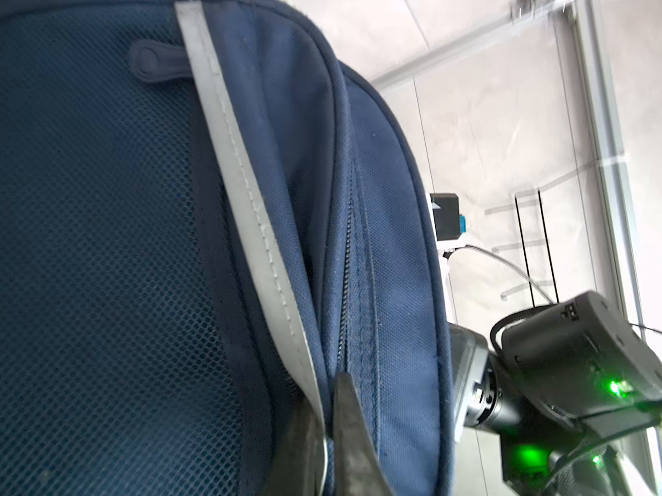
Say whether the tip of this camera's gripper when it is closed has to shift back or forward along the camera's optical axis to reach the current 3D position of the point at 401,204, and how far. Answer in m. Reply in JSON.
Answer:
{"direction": "forward", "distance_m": 0.023}

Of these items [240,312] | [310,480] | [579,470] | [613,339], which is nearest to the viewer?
[310,480]

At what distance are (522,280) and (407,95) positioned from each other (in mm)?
463

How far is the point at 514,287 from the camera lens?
1.989 ft

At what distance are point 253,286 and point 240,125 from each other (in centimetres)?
4.6

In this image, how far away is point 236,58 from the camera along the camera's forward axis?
8.0cm

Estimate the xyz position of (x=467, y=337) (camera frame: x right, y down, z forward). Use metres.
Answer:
(0.087, 0.053, 0.181)

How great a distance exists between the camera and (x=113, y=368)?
83 mm

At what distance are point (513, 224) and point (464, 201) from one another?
10.6 centimetres

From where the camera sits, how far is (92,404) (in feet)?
0.27

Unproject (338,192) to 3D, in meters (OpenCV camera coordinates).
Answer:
(0.002, -0.018, 0.093)

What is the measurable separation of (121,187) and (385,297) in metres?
0.10

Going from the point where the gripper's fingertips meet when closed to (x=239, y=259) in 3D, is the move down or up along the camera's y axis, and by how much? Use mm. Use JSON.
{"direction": "up", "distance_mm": 44}

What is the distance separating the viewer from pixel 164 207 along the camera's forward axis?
86 mm

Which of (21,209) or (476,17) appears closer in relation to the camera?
(21,209)

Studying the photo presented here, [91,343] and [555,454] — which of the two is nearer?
[91,343]

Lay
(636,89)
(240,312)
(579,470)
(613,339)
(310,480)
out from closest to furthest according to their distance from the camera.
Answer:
(310,480)
(240,312)
(613,339)
(579,470)
(636,89)

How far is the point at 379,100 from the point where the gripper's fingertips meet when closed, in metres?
0.11

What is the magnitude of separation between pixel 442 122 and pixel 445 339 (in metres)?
0.62

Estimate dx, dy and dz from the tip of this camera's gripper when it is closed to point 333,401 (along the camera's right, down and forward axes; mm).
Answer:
(4, -5, -11)

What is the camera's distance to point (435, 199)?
195mm

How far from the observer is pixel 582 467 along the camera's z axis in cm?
17.9

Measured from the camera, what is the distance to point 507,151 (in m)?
0.58

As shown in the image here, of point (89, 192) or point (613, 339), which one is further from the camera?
point (613, 339)

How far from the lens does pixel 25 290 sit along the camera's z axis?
0.259ft

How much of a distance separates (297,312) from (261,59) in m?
0.08

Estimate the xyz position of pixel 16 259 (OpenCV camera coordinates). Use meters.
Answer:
(-0.092, 0.003, 0.079)
